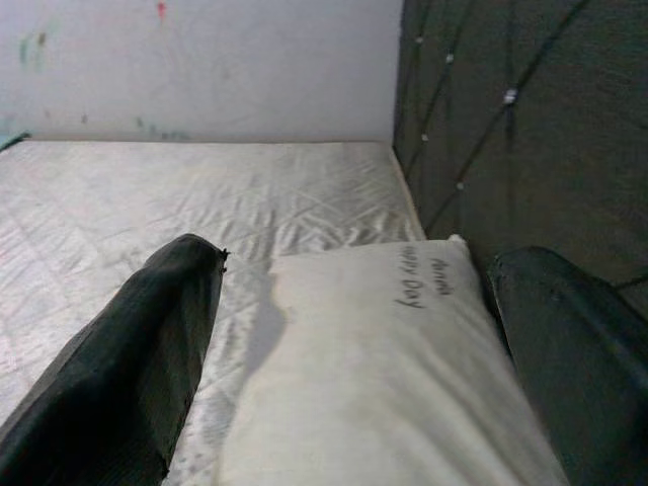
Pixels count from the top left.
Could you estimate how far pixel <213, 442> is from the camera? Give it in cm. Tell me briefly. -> Around 52.0 cm.
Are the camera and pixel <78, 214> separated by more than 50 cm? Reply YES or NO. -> YES
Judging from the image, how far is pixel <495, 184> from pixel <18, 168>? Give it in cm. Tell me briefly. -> My estimate is 131.8 cm.
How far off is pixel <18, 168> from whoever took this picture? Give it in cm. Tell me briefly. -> Somewhere near 121.5 cm.
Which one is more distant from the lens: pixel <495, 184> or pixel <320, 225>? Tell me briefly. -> Pixel <320, 225>.
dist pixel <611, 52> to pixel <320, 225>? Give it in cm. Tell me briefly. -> 66.5 cm
